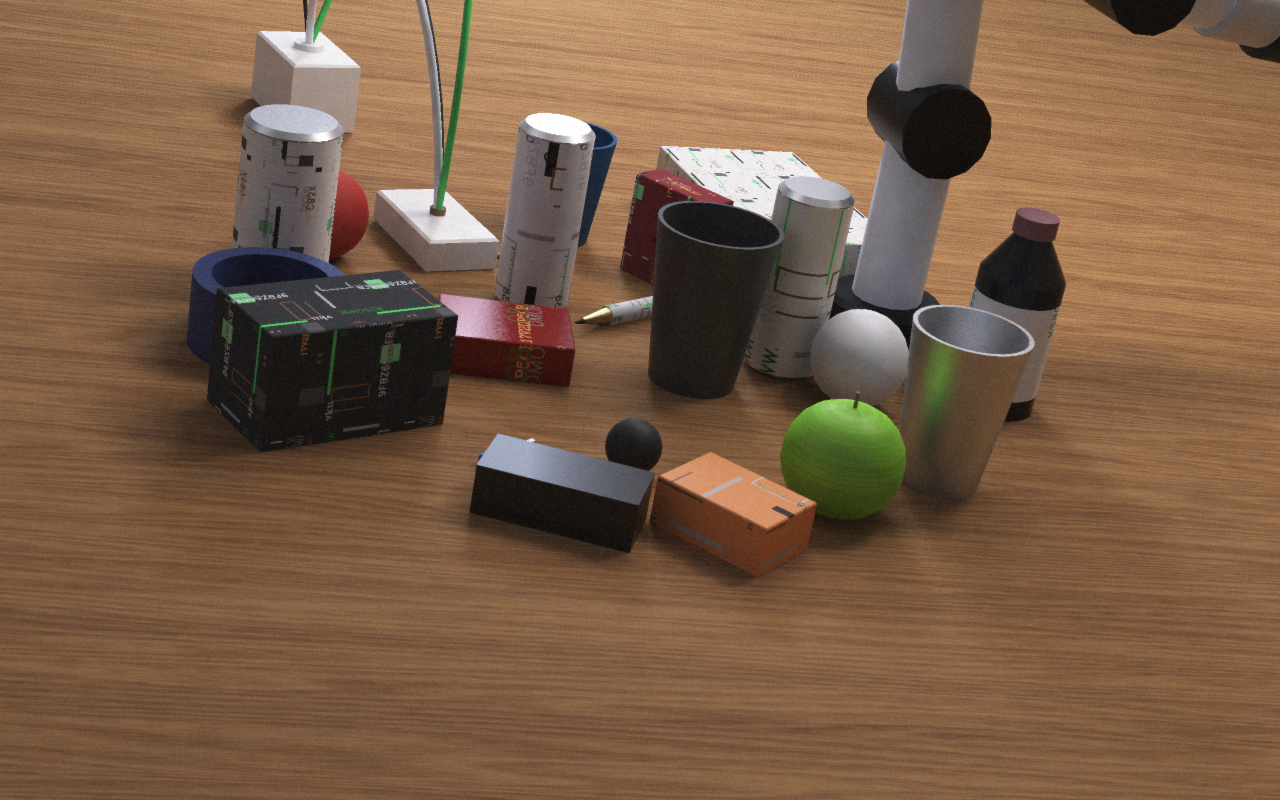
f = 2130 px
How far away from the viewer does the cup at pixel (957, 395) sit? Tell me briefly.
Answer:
In this image, the depth of the cup at pixel (957, 395) is roughly 1.30 m.
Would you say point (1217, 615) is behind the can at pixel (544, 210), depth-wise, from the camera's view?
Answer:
no
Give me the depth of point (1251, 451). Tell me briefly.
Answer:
From the viewpoint of this photo, point (1251, 451) is 1.49 m away.
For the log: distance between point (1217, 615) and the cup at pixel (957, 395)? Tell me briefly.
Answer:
The distance of point (1217, 615) from the cup at pixel (957, 395) is about 0.20 m.
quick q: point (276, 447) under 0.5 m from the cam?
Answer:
no
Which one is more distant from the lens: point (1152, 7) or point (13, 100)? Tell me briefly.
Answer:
Of point (1152, 7) and point (13, 100), the more distant from the viewpoint is point (13, 100).
